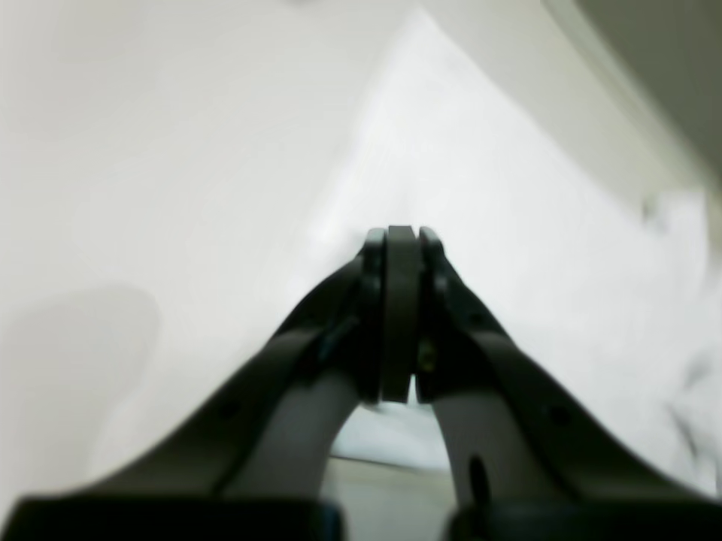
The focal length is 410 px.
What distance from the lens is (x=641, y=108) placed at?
0.511 meters

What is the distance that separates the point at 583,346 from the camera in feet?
1.082

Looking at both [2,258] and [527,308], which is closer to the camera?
[2,258]

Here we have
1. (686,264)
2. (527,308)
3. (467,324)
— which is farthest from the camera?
(686,264)

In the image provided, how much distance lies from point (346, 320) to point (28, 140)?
0.175m

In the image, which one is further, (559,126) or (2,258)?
(559,126)

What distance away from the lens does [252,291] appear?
21.2 centimetres

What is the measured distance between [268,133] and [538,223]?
0.232 meters

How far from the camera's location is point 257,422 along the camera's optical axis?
62mm

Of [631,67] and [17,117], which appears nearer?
[17,117]

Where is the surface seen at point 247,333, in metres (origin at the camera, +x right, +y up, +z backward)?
(-0.054, -0.031, -0.206)

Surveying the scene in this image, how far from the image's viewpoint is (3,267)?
170 mm

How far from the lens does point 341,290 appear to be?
0.316 ft

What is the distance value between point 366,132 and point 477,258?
0.389 feet

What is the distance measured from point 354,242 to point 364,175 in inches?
1.83

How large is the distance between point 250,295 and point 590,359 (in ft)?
0.935

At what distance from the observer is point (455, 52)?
33.7cm

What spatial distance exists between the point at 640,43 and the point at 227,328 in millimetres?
611

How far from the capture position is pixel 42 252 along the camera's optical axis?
17.6 cm

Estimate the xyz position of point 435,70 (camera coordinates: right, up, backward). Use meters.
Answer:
(0.060, 0.158, -0.319)

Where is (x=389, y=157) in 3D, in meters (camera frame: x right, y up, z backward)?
(0.020, 0.076, -0.276)

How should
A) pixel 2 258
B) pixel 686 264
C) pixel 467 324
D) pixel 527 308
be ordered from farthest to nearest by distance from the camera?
1. pixel 686 264
2. pixel 527 308
3. pixel 2 258
4. pixel 467 324

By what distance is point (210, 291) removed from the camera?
7.99 inches
